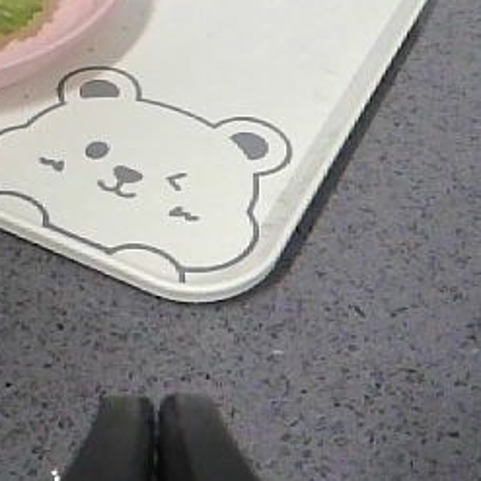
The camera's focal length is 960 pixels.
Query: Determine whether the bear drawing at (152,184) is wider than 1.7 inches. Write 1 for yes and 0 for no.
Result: 1
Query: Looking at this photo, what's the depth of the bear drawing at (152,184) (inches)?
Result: 15.0 inches
